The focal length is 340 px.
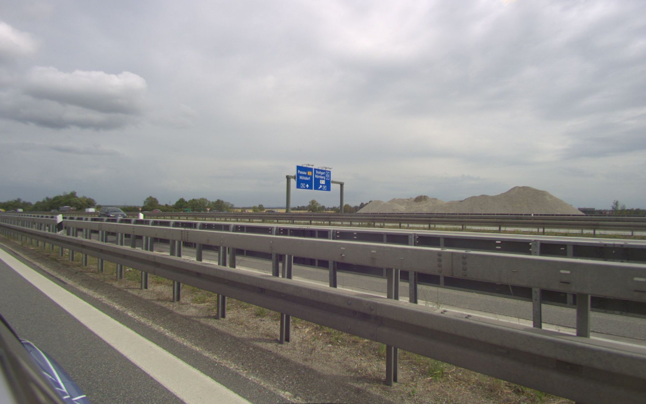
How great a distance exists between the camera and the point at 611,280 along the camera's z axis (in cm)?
659

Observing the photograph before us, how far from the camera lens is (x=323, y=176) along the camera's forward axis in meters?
63.2

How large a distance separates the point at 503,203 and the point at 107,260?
79.5 meters

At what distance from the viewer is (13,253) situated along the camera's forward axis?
11649 millimetres

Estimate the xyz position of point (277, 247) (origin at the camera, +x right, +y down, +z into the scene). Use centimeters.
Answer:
(-152, 168, 1252)

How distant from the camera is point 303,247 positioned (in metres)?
12.4

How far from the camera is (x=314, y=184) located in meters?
61.6

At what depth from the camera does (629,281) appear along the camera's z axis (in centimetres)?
651

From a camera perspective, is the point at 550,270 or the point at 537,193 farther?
the point at 537,193

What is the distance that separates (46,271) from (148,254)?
2.90 metres

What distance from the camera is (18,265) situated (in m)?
8.87

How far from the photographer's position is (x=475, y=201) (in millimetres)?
78288

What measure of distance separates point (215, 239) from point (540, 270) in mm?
13038

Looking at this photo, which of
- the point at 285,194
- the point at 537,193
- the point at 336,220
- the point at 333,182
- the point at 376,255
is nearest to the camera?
the point at 376,255

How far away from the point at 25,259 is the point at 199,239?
6567mm

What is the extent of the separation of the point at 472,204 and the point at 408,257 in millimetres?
75745

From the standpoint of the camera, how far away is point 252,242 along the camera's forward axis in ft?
47.6

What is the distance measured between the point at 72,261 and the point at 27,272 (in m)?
2.16

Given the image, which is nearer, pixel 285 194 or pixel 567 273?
pixel 567 273

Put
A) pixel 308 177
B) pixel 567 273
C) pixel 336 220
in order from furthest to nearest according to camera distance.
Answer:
pixel 308 177
pixel 336 220
pixel 567 273

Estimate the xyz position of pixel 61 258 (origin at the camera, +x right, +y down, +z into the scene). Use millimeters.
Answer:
(-8006, 1754, 10478)

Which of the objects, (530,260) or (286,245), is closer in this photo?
(530,260)

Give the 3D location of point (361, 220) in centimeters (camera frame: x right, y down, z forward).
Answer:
(310, 131, 2388)
